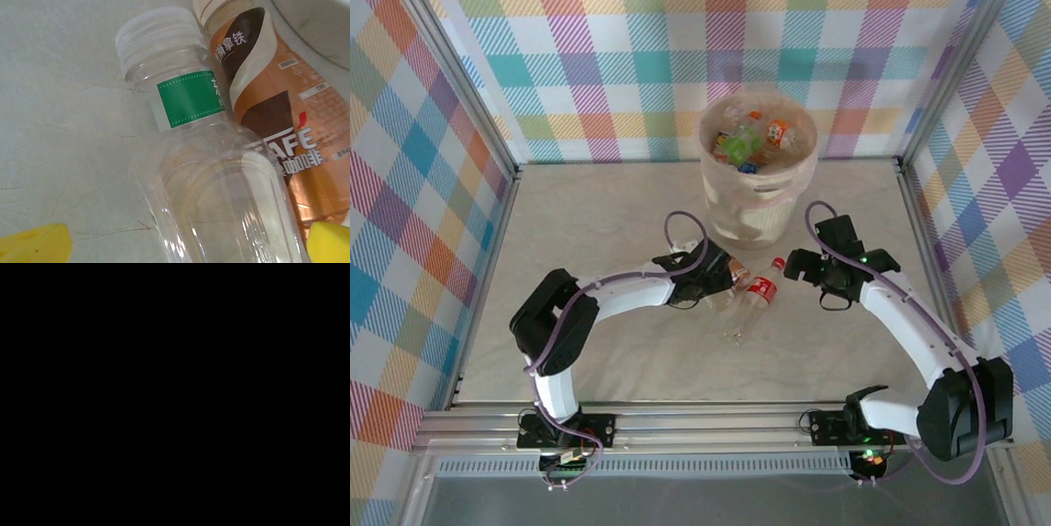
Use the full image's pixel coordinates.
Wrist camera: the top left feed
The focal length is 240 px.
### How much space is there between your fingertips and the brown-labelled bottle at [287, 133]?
It measures 2.5 inches.

